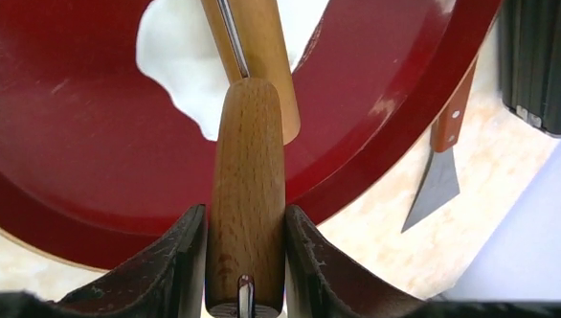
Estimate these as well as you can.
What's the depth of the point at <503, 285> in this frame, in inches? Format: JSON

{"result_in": 26.0}

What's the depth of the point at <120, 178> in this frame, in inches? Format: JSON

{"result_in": 8.6}

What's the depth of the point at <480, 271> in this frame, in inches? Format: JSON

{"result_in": 27.2}

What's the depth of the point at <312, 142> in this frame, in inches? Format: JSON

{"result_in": 11.2}

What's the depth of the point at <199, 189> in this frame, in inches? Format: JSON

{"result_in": 10.1}

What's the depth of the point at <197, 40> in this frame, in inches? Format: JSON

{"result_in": 7.5}

